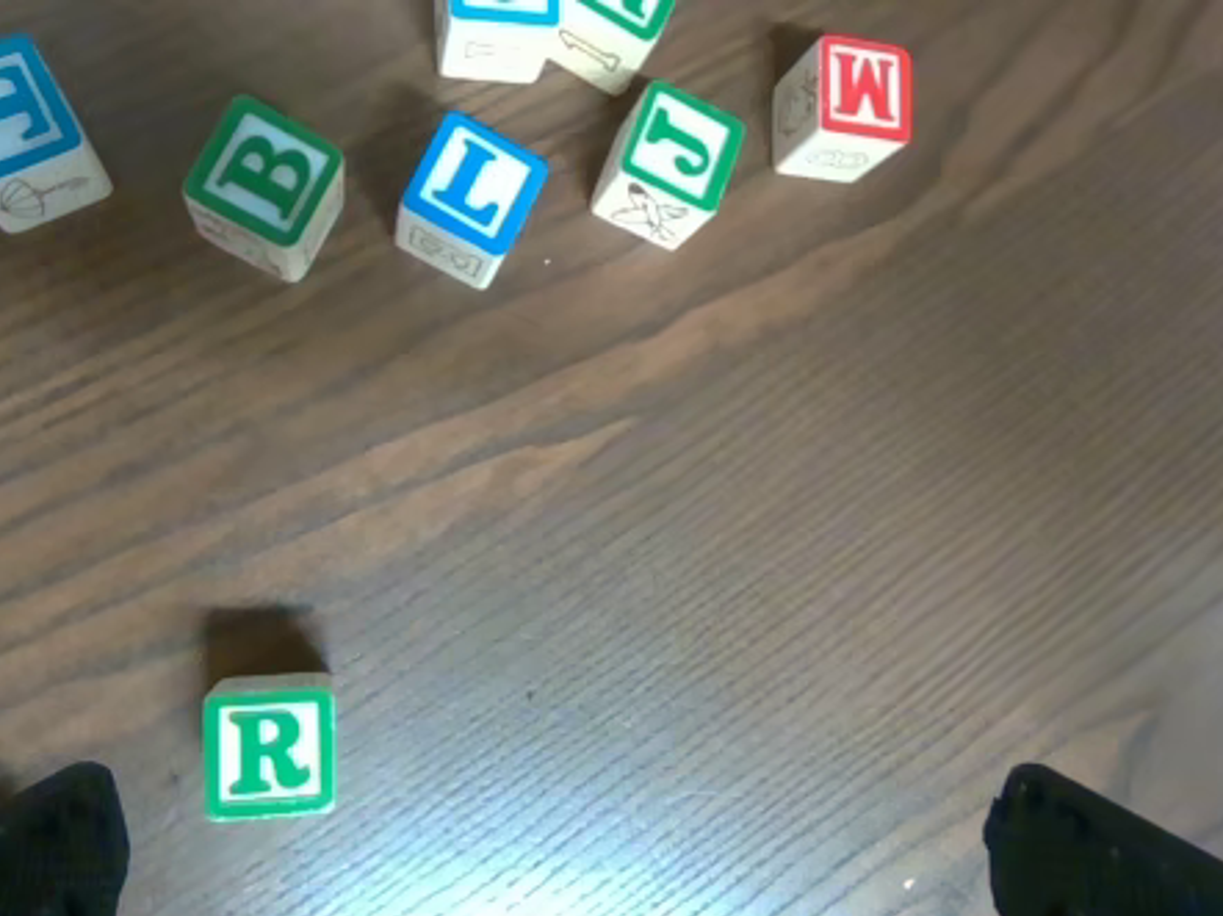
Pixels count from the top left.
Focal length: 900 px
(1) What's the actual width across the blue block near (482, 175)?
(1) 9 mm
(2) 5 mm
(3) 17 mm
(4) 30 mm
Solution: 4
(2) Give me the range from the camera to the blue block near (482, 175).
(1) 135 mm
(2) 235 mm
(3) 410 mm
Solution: 2
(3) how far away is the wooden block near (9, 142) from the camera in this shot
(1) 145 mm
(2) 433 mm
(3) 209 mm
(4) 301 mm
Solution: 3
